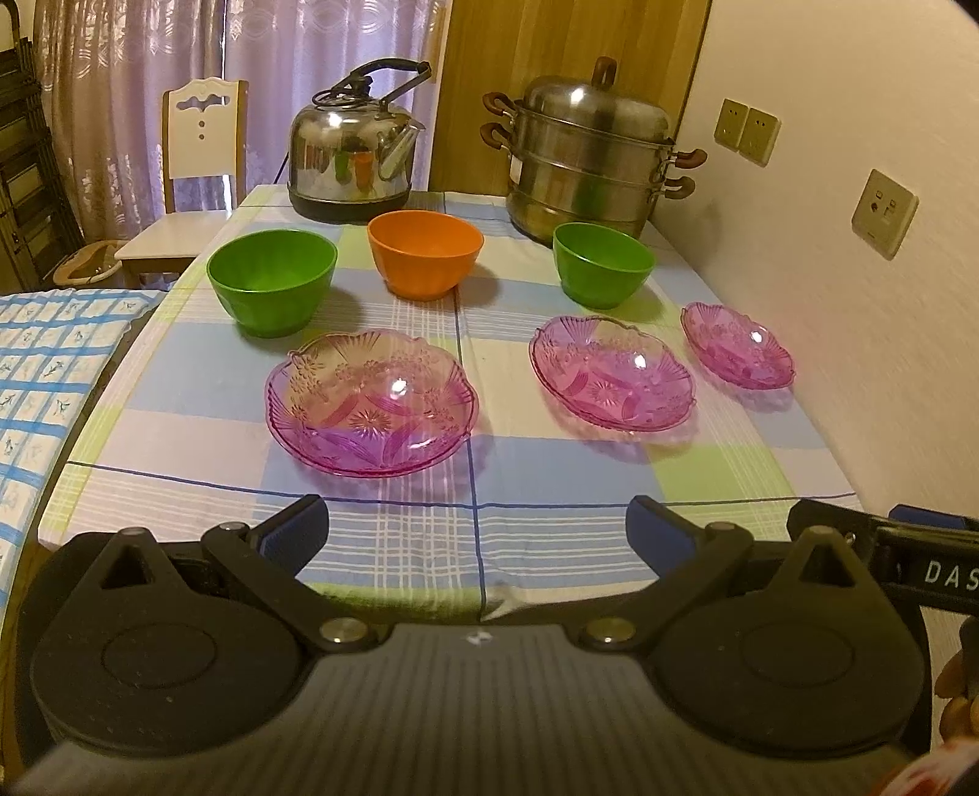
(1) how wide the orange bowl at column 426, row 261 is?
Solution: ~4.9 inches
(2) How far does the green bowl at column 270, row 277 lie from the point of view of this shot?
Solution: ~20.2 inches
